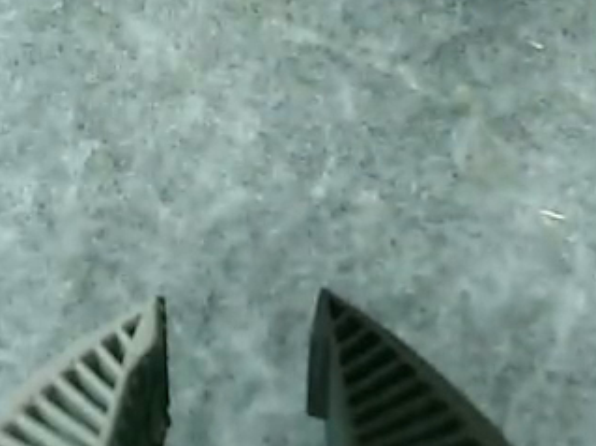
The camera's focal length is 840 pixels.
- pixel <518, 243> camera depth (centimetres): 16.1
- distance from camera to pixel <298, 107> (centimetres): 16.9
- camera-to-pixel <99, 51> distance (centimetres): 17.2
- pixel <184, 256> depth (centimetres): 16.0
